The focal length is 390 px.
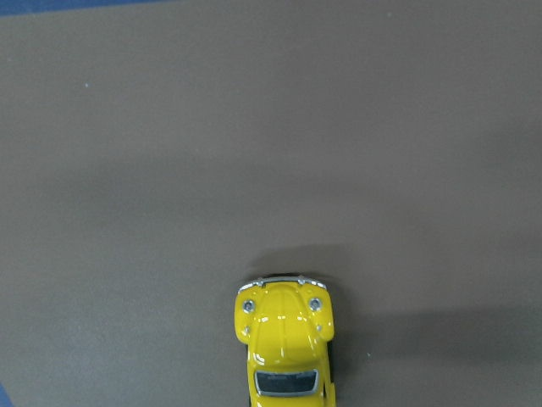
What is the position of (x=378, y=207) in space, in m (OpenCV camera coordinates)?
(0.050, 0.001, 0.182)

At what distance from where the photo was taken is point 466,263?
7.59 inches

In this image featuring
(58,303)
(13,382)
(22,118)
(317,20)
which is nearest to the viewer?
(317,20)

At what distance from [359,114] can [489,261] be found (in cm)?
10.0

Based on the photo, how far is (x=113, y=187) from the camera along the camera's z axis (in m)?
0.184

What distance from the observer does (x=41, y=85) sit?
16.5cm

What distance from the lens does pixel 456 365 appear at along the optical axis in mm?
223

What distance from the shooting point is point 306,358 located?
188 millimetres

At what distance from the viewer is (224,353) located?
0.228 meters

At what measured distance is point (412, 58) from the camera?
0.502 feet

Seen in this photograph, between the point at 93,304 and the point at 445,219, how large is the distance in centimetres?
18.8

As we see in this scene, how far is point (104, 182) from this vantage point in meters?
0.183

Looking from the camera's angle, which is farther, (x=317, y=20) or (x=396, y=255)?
(x=396, y=255)

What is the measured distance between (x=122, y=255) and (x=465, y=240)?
6.67 inches

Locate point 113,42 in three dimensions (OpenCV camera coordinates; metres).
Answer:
(-0.063, -0.065, 0.156)

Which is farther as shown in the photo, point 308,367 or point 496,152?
point 308,367

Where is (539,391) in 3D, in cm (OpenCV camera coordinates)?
(15.8, 10.9, 22.9)

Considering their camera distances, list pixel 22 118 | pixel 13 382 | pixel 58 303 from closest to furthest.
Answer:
pixel 22 118 → pixel 58 303 → pixel 13 382

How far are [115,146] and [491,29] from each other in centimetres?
16.0

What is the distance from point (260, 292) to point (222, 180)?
5.8cm

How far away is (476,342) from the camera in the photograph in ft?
0.706

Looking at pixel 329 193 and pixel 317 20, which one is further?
pixel 329 193

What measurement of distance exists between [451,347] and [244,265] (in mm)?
124
